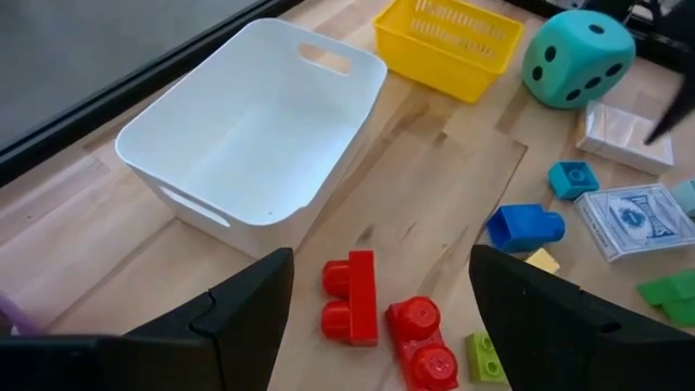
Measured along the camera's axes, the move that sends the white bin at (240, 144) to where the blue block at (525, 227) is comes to 25 centimetres right, 8 centimetres down and 6 centimetres back.
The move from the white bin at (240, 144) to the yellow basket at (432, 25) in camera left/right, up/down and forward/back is 22 centimetres right, 18 centimetres up and 11 centimetres forward.
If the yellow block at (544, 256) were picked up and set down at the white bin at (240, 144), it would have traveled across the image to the left.
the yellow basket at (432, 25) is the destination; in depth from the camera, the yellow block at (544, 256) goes farther
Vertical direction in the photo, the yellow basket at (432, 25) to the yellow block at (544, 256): down.
